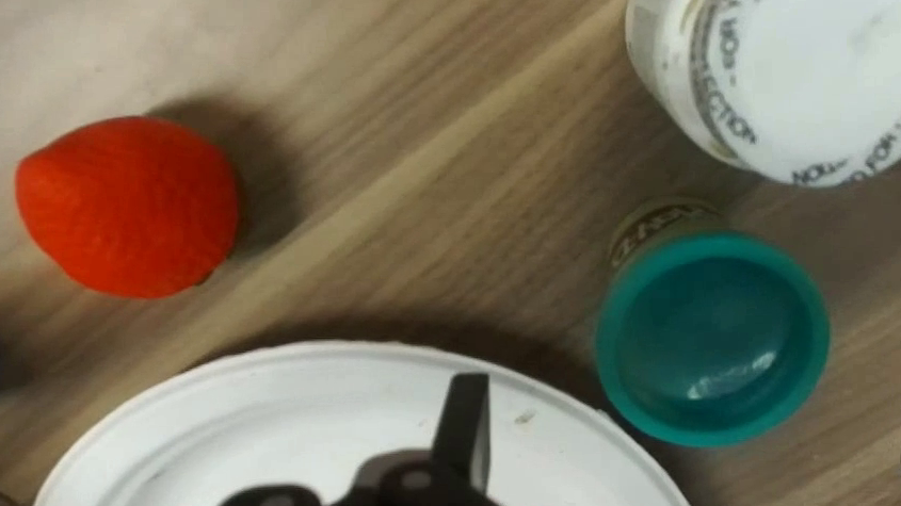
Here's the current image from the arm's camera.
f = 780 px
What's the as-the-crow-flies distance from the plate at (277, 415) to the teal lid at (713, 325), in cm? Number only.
13.1
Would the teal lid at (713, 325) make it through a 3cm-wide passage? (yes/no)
no
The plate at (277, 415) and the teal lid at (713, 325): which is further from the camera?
plate
